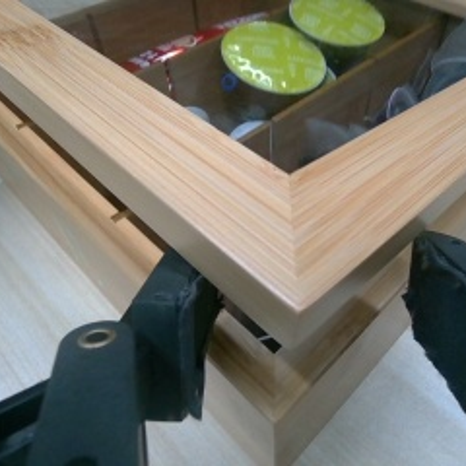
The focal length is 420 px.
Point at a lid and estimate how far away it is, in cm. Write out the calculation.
Location: (272, 59)
Opposite edges: (222, 40), (323, 74)
Size in the image = √((323 - 222)² + (74 - 40)²) = 107 px
True size ≈ 5.3 cm
Depth = focal length · true size / size in the image = 420 · 5.3 / 107 = 20.8 cm
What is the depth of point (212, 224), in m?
0.076
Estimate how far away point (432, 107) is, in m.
0.118
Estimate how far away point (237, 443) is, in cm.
15.6
